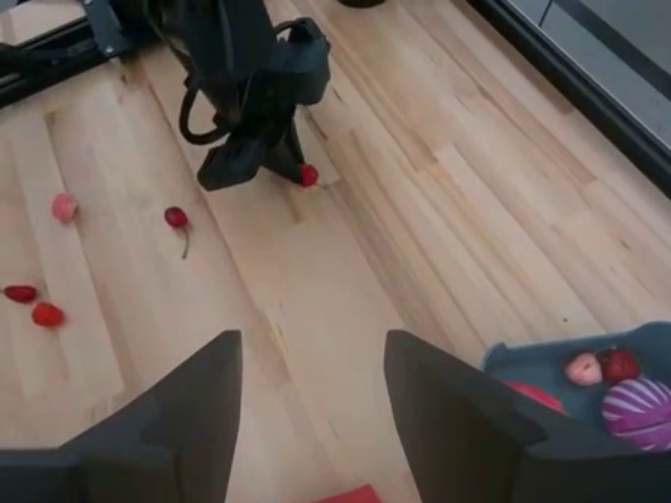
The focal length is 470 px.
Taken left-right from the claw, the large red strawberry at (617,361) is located 0.255 meters right.
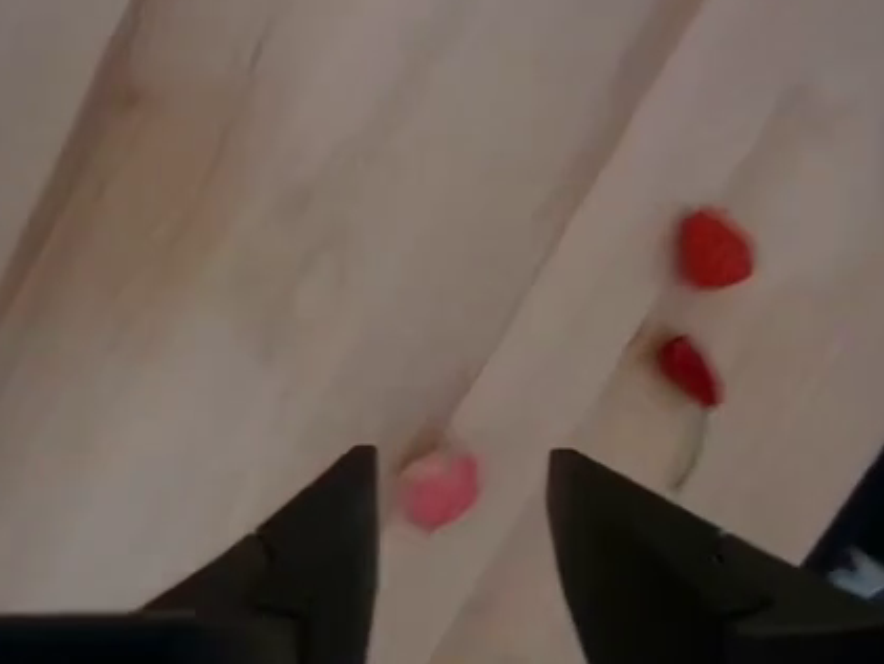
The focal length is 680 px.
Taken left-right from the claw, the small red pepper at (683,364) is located 0.089 meters right.
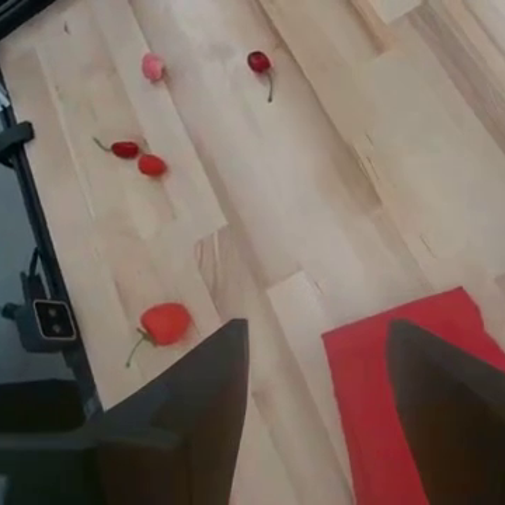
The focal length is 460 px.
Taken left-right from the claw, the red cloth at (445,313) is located 0.121 meters right.
